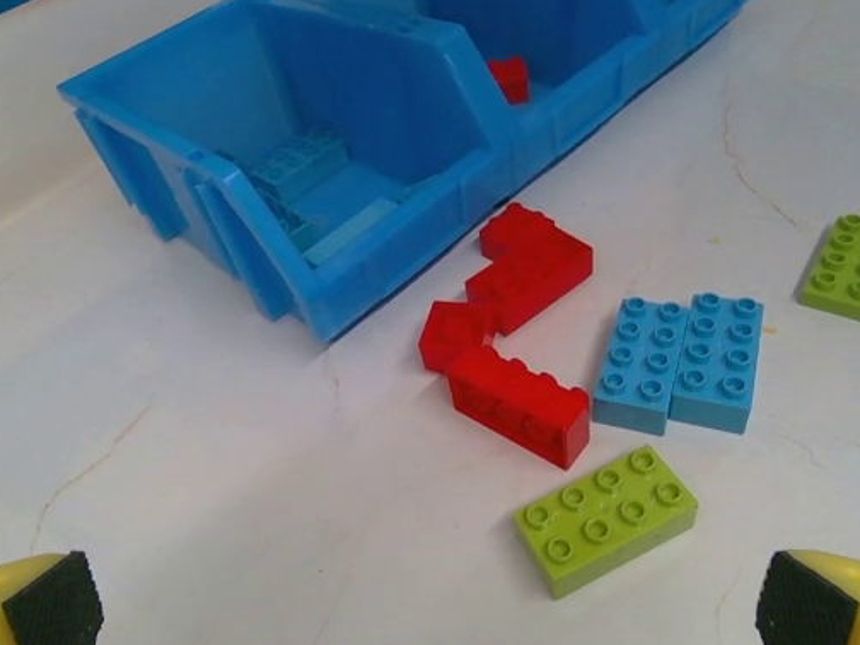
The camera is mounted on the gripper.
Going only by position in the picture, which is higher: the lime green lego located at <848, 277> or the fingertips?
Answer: The lime green lego located at <848, 277>
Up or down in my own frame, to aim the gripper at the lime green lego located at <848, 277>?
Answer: Down
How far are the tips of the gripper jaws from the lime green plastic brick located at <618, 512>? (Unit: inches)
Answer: Roughly 7.2 inches
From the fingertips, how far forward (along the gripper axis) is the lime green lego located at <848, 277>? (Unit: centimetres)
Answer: Roughly 23.8 centimetres
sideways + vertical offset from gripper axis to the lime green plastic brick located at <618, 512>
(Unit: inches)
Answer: Right 3.0 inches, down 3.9 inches
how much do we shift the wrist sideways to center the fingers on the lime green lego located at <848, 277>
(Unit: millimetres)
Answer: Right 210 millimetres
